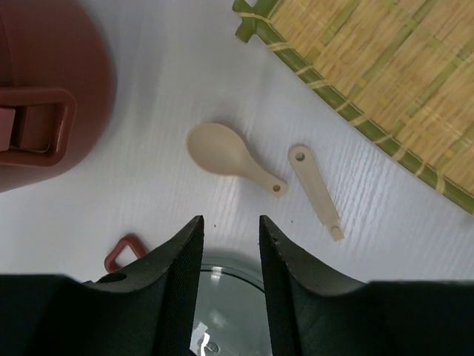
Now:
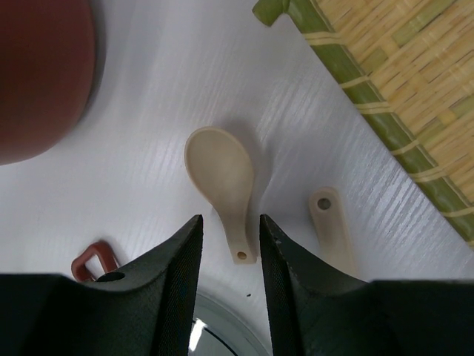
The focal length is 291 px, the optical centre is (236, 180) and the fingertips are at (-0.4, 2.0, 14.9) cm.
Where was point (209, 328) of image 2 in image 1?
[229, 270]
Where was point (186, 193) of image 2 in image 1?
[197, 178]
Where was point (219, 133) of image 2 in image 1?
[213, 126]
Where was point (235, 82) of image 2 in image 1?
[224, 84]
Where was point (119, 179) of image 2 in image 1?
[141, 178]
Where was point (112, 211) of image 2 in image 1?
[138, 206]
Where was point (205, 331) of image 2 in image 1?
[225, 275]
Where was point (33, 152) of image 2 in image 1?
[69, 166]
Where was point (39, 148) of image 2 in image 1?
[73, 163]
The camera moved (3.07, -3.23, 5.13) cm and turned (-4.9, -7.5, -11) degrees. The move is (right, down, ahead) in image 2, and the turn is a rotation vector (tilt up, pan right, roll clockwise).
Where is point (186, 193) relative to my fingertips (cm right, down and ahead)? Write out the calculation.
Match in image 1: (197, 178)
Lens distortion: small
Without the rotation = (197, 178) rotated by (4.9, 7.5, 11) degrees = (238, 150)
Shift in x = 238 - 186 = 52 px
Pixels from centre = 238 - 236 = 2 px
Depth = (focal length * move right - pixels from centre * move ahead) / shift = (291 * 3.07 - 2 * 5.13) / 52 = (893.37 - 10.26) / 52 = 883.11 / 52 = 17.0 cm
Right of the camera = (x - centre x) * depth / focal length = (186 - 236) * 17.0 / 291 = -2.9 cm
Down from the camera = (y - centre y) * depth / focal length = (193 - 180) * 17.0 / 291 = 0.8 cm
From the fingertips = (right, down, depth) - fingertips = (-2.9, 0.8, 17.0) - (-0.4, 2.0, 14.9) = (-2.5, -1.2, 2.1) cm
Between the fingers? no
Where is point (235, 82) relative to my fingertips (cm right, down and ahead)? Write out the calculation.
Match in image 1: (224, 84)
Lens distortion: small
Without the rotation = (224, 84) rotated by (4.9, 7.5, 11) degrees = (284, 58)
Shift in x = 284 - 235 = 49 px
Pixels from centre = 284 - 236 = 48 px
Depth = (focal length * move right - pixels from centre * move ahead) / shift = (291 * 3.07 - 48 * 5.13) / 49 = (893.37 - 246.24) / 49 = 647.13 / 49 = 13.2 cm
Right of the camera = (x - centre x) * depth / focal length = (235 - 236) * 13.2 / 291 = 0.0 cm
Down from the camera = (y - centre y) * depth / focal length = (82 - 180) * 13.2 / 291 = -4.4 cm
From the fingertips = (right, down, depth) - fingertips = (0.0, -4.4, 13.2) - (-0.4, 2.0, 14.9) = (0.4, -6.4, -1.7) cm
Between the fingers? no
